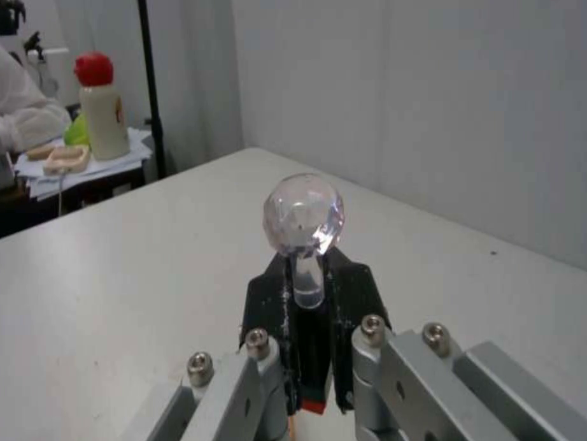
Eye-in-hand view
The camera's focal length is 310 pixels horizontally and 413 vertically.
How much farther from the viewer is the point at (27, 101) than the point at (545, 49)? Answer in a sentence.
The additional distance from the camera to the point at (27, 101), beyond the point at (545, 49), is 22.9 inches.

How far off is the point at (444, 168) from whoever took this picture? Answer in a sentence.
The distance between the lens and the point at (444, 168) is 14.7 inches.

Depth reading at the point at (434, 242)? Answer in a sentence.
The range from the camera to the point at (434, 242) is 14.4 inches.

Please compute the straight-line distance between the point at (444, 168) and the point at (570, 157). Answer in a sentence.
The estimated distance from the point at (570, 157) to the point at (444, 168) is 4.6 inches.

Could you estimate how far the point at (570, 157) is from the camera? Tell me briefly.
The camera depth at the point at (570, 157) is 11.3 inches.

How far does the point at (537, 171) lie from the point of view of this shot? Answer in a sentence.
The distance between the lens and the point at (537, 171) is 12.2 inches.

